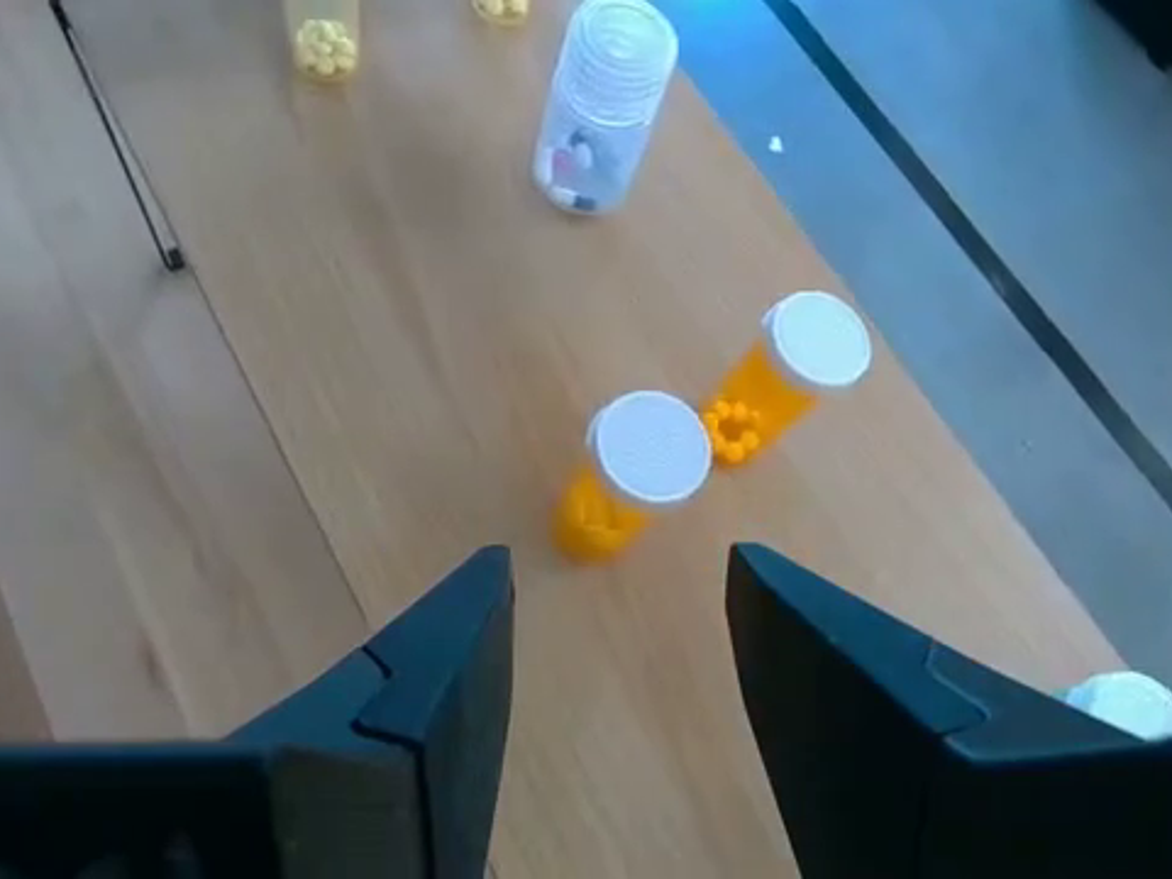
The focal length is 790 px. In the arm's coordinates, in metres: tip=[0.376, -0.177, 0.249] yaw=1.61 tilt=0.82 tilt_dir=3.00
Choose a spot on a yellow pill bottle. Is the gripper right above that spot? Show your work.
Yellow pill bottle: at (643, 472)
Spot straight below the gripper: (521, 685)
Gap right in the picture ≈ 0.016 m
Gap up in the picture ≈ 0.036 m
Picture right, in the arm's axes = (cos(yaw), sin(yaw)) = (cos(1.61), sin(1.61)) = (-0.039, 0.999)
Picture up, in the arm's axes = (-sin(yaw), cos(yaw)) = (-0.999, -0.039)
Move = gap right × picture right + gap up × picture up = 0.016 × (-0.039, 0.999) + 0.036 × (-0.999, -0.039) = (-0.037, 0.015) m
Target = tip + move = (0.376, -0.177) + (-0.037, 0.015) = (0.339, -0.162) m
Distance to move = √((-0.037)² + 0.015²) = 0.040 m
Lined up (within 0.02 m)? 0.040 ≥ 0.02, so no
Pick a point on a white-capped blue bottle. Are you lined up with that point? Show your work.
White-capped blue bottle: at (616, 69)
Spot straight below the gripper: (521, 685)
Gap right in the picture ≈ 0.015 m
Gap up in the picture ≈ 0.160 m
Picture right, in the arm's axes = (cos(yaw), sin(yaw)) = (cos(1.61), sin(1.61)) = (-0.039, 0.999)
Picture up, in the arm's axes = (-sin(yaw), cos(yaw)) = (-0.999, -0.039)
Move = gap right × picture right + gap up × picture up = 0.015 × (-0.039, 0.999) + 0.160 × (-0.999, -0.039) = (-0.160, 0.009) m
Target = tip + move = (0.376, -0.177) + (-0.160, 0.009) = (0.216, -0.168) m
Distance to move = √((-0.160)² + 0.009²) = 0.160 m
Lined up (within 0.02 m)? 0.160 ≥ 0.02, so no
